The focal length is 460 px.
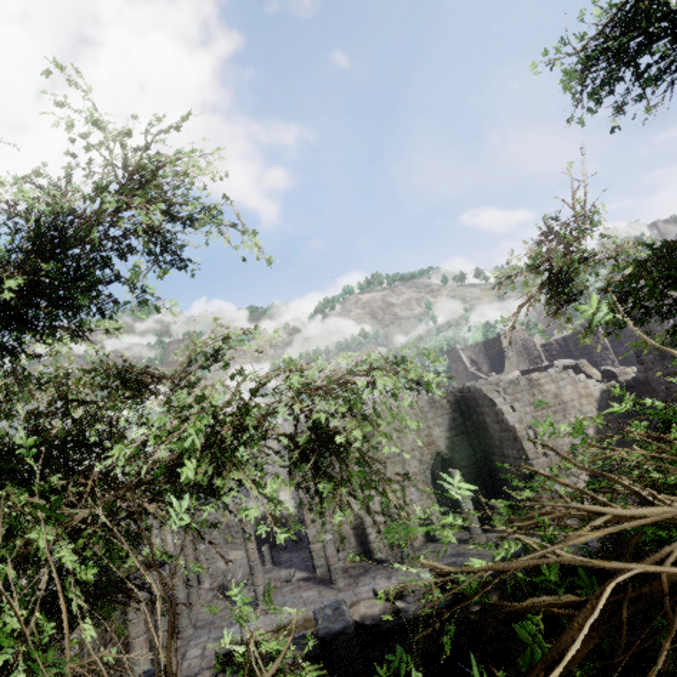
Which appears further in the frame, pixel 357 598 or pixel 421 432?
pixel 421 432

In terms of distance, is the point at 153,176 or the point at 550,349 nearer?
the point at 153,176

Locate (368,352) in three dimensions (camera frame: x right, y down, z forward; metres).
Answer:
(0.24, 0.11, 4.03)

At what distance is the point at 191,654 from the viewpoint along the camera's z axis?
18651 mm

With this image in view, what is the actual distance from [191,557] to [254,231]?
955 inches

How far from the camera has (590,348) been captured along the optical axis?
124ft

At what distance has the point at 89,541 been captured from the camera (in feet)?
11.6

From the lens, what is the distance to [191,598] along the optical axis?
79.0 ft

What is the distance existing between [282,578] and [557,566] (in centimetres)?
2642

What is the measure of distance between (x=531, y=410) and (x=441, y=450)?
19.5ft

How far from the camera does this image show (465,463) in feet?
88.9

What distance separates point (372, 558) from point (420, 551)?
2.52 meters

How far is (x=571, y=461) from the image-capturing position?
1.36m

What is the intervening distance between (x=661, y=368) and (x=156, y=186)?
29091mm

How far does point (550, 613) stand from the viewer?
4.08 ft

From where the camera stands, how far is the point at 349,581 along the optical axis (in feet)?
74.1

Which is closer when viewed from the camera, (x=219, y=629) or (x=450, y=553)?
(x=219, y=629)

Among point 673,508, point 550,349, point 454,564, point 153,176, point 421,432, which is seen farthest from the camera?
point 550,349

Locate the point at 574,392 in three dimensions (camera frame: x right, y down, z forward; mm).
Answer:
(13657, 2997, 28954)

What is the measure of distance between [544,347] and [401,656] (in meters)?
42.6

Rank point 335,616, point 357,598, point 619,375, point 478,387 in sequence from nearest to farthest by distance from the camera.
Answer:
point 335,616 → point 357,598 → point 478,387 → point 619,375

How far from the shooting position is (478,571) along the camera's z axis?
4.06ft

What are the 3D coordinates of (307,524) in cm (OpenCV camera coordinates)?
(-179, 954, 2486)
